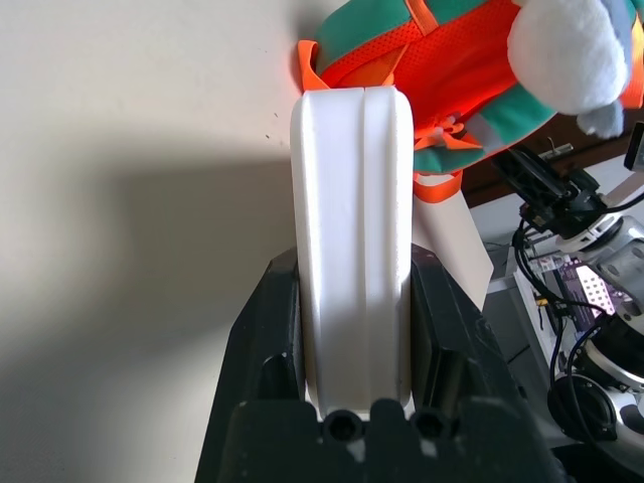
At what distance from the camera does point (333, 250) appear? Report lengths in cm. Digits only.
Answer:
9.4
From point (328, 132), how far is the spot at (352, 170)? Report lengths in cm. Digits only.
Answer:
1.0
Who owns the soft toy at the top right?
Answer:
I can't tell from the photo who owns it.
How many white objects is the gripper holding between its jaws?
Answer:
The gripper is holding one white object.
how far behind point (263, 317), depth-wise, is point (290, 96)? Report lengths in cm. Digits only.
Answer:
21.1
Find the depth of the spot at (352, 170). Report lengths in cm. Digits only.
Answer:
9.1
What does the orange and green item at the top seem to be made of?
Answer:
Fabric, with some mesh
